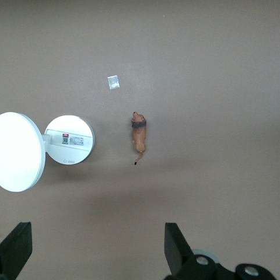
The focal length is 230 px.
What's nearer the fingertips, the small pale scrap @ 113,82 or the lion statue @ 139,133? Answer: The lion statue.
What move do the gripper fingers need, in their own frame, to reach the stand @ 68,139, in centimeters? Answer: 10 cm left, 4 cm up, 38 cm forward.
